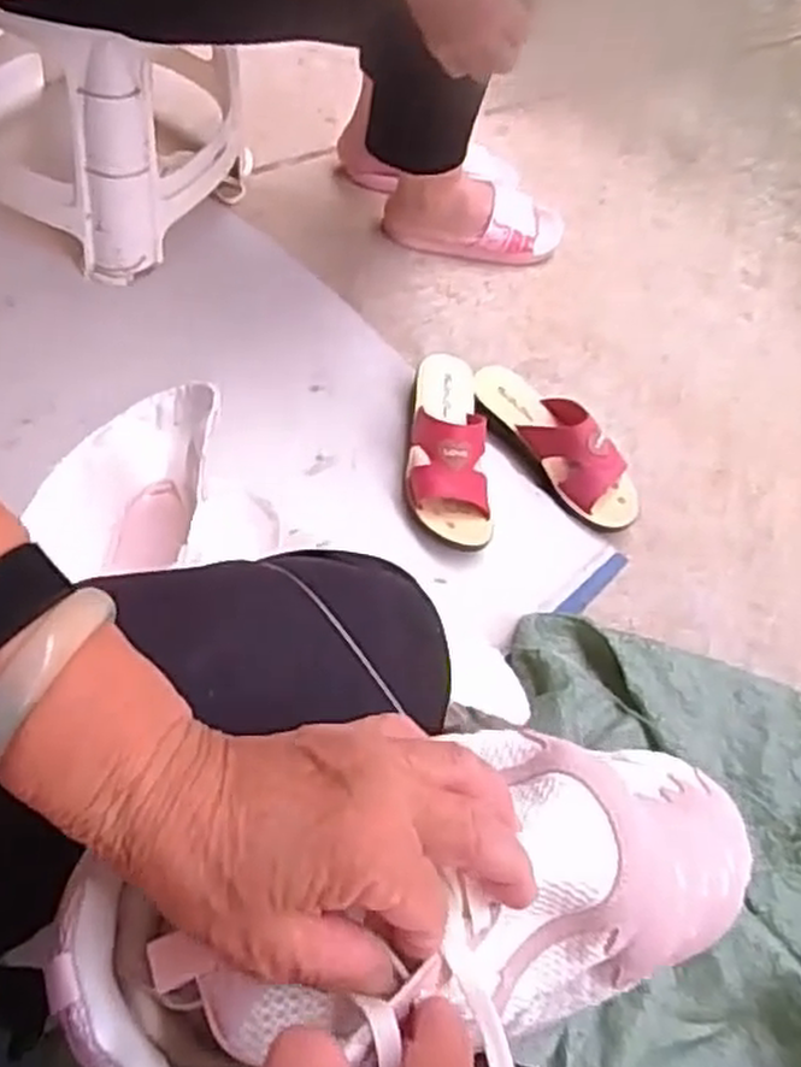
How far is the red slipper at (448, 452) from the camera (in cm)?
94.3
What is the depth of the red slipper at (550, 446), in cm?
98.5
